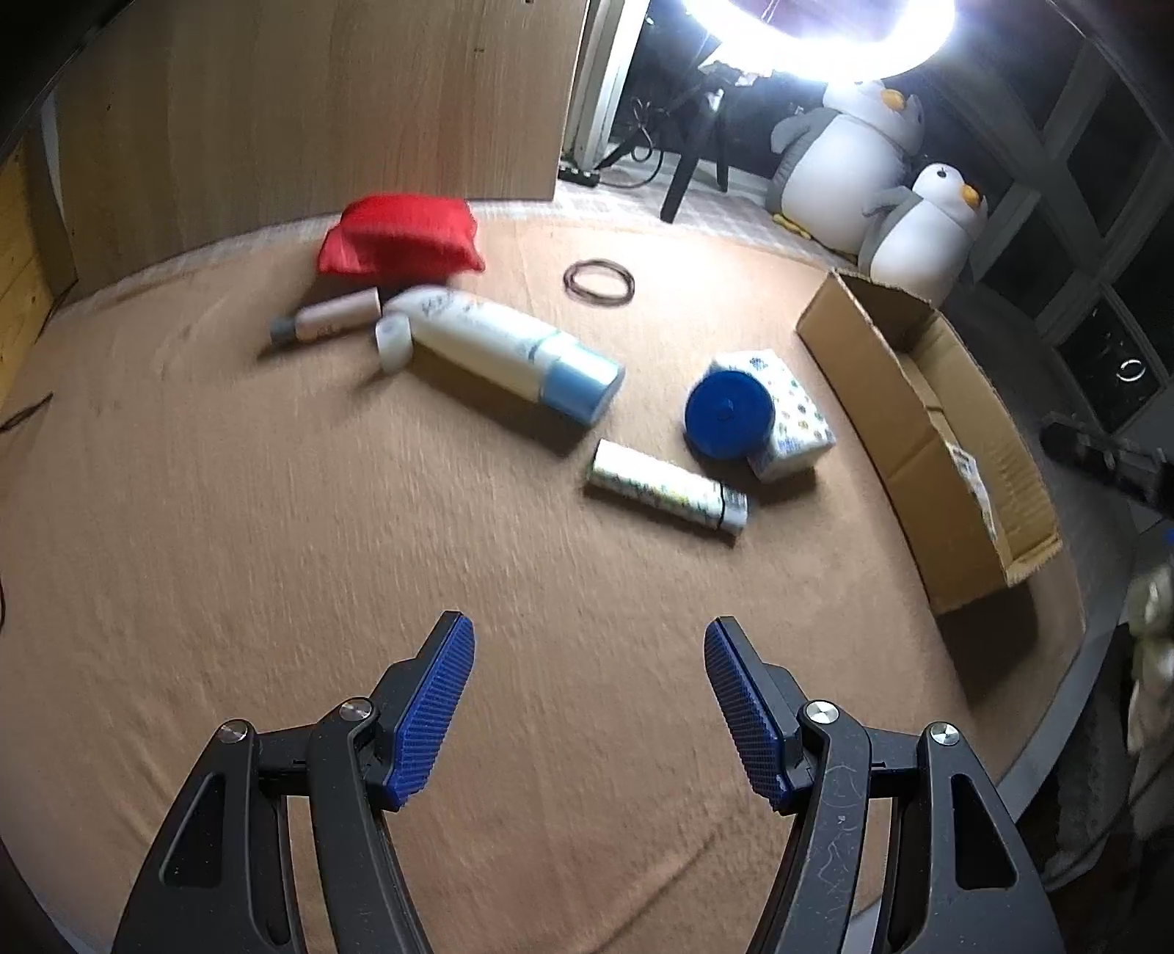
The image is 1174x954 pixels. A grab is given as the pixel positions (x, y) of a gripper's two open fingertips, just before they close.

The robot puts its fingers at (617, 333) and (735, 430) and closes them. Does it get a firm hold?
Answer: No

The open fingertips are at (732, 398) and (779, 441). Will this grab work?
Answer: No

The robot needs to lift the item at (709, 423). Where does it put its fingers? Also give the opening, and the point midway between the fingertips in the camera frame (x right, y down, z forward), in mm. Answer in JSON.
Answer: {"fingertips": [[699, 368], [811, 473]], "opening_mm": 90, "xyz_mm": [96, -47, 245]}

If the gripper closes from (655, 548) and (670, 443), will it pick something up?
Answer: Yes

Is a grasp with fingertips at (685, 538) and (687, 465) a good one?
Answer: Yes

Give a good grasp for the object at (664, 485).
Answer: [[659, 531], [675, 459]]

